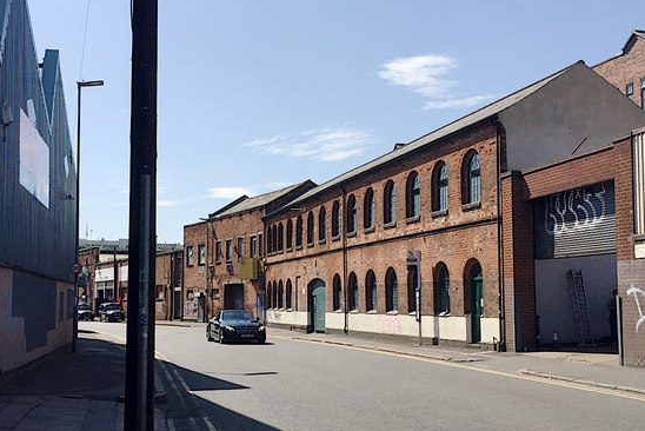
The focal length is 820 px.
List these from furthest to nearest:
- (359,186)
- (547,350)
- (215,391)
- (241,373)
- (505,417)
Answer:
(359,186), (547,350), (241,373), (215,391), (505,417)

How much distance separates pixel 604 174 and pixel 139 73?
17229 millimetres

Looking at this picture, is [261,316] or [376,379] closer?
[376,379]

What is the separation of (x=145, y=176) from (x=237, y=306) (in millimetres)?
56176

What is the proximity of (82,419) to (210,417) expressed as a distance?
1.91 m

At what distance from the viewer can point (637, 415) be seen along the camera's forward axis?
39.7 ft

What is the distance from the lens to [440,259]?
103ft

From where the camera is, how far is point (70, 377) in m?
19.0

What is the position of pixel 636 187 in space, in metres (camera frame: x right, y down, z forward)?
(7.53, -0.66, 19.81)

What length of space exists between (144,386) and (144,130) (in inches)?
88.6

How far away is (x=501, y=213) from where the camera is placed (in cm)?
2707

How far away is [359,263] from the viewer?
40202 millimetres

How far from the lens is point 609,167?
21.8 meters

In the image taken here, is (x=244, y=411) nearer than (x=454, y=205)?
Yes

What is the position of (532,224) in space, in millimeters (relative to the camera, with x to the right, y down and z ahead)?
(6812, 286, 26727)

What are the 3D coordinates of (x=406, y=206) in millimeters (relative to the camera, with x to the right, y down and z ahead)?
(3588, -376, 35114)

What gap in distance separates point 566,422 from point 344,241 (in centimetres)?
3118

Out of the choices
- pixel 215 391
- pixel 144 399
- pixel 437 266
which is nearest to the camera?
pixel 144 399

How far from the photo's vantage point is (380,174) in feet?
125

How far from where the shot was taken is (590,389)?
1595 cm

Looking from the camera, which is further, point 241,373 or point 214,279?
point 214,279

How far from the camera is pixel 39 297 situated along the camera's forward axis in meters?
23.5

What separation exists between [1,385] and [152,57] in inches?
458
